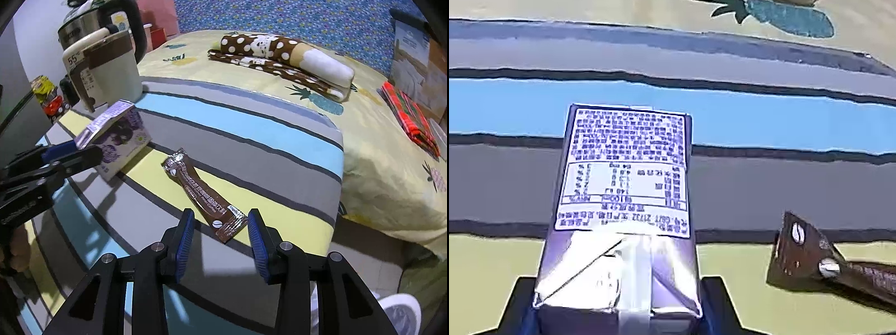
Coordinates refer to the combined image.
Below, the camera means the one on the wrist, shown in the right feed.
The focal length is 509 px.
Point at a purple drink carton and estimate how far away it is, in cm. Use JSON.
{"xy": [621, 242], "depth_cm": 11.5}
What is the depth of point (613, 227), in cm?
11.8
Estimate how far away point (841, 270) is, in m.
0.176
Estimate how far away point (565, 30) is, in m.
0.300
